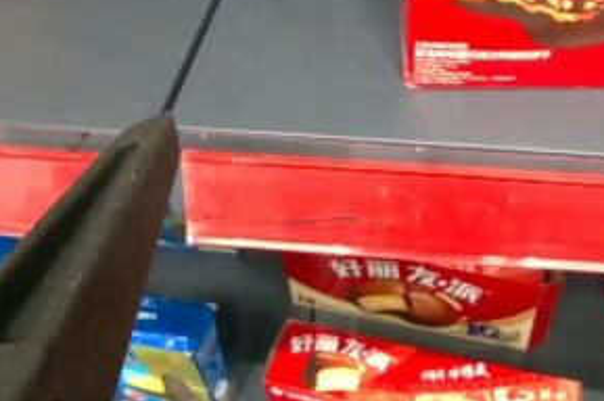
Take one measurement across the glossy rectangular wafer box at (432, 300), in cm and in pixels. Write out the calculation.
True size ≈ 25.3 cm
Endpoints: (290, 290), (553, 310)
Apparent size = √((553 - 290)² + (310 - 290)²) = 264 px
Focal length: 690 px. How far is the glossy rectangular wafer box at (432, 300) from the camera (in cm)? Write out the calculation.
Depth = focal length × true size / apparent size = 690 × 25.3 / 264 = 66.1 cm
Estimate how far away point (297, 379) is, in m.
0.53
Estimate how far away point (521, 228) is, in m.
0.28
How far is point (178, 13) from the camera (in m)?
0.34
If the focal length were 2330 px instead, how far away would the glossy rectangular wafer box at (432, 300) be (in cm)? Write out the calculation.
Depth = focal length × true size / apparent size = 2330 × 25.3 / 264 = 223.3 cm
